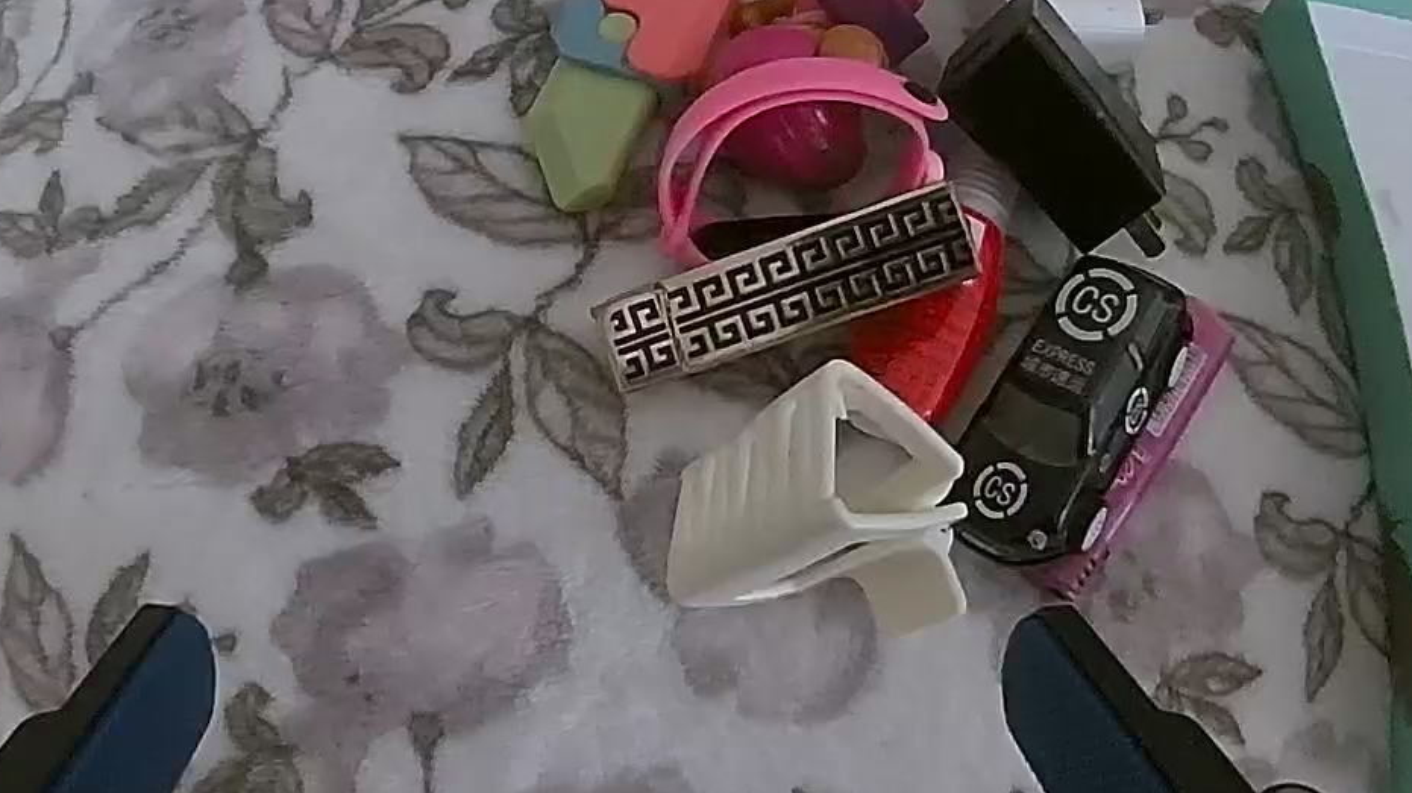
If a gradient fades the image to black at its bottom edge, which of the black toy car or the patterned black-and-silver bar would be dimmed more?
the black toy car

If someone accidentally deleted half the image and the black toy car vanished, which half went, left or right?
right

